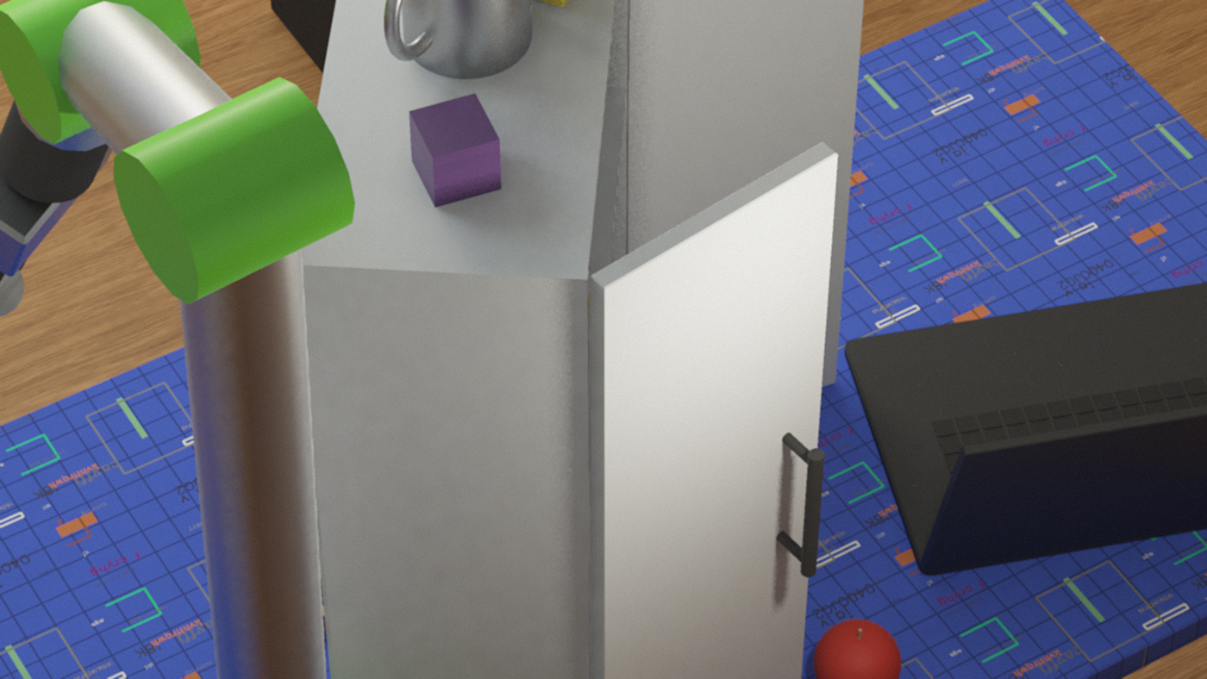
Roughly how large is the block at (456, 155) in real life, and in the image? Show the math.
Real size ≈ 6.0 cm
Endpoints: (442, 101), (468, 197)
Apparent size = sqrt((468 - 442)^2 + (197 - 101)^2) = 99 px
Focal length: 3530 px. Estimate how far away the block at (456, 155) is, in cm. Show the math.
Distance = focal length * real size / apparent size = 3530 * 6.0 / 99 = 213.9 cm
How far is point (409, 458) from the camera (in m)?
2.239
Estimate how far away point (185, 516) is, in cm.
275.7
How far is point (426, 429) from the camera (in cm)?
221.6
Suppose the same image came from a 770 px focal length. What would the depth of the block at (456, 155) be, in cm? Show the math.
Distance = focal length * real size / apparent size = 770 * 6.0 / 99 = 46.7 cm
